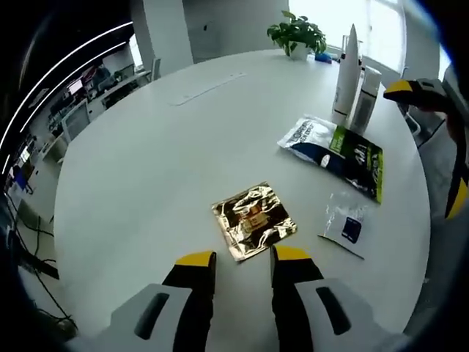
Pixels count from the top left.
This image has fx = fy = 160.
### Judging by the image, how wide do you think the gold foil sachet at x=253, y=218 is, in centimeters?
6.4 cm

